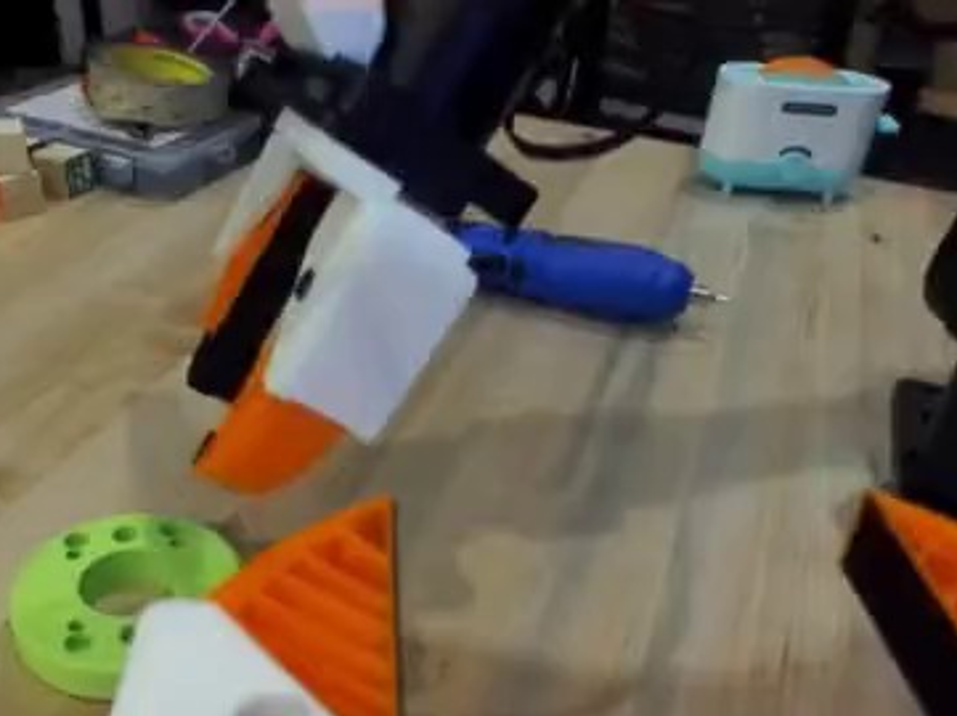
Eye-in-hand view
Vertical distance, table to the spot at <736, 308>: 0 in
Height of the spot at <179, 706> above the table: 8 in
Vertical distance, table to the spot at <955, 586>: 8 in
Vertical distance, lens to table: 11 in
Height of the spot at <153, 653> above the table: 8 in
